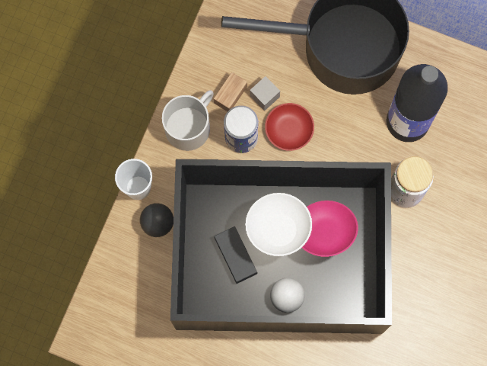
> I need to know if the spot at pixel (x=337, y=182) is closer than 400 cm to the camera. Write 1 for yes and 0 for no.
1
> distance camera the pot seen at (x=346, y=41)
No need to be exact.
248 cm.
> Which lies at the greater depth: the spot at pixel (x=52, y=52) or the cup seen at (x=134, y=178)?
The spot at pixel (x=52, y=52).
> Find the distance between the can seen at (x=240, y=129) and the camera. No need to be exact.
232 cm.
> Range to the spot at pixel (x=366, y=284)? No need to be exact.
238 cm.
> Between the can seen at (x=240, y=129) and the mug seen at (x=187, y=121), how far is it? No need to be exact.
17 cm.
> Please report the distance between the lens and the mug seen at (x=187, y=121). No need to be exact.
245 cm.
> Find which of the spot at pixel (x=33, y=97) and the spot at pixel (x=194, y=235) lies farther from the camera.
The spot at pixel (x=33, y=97).
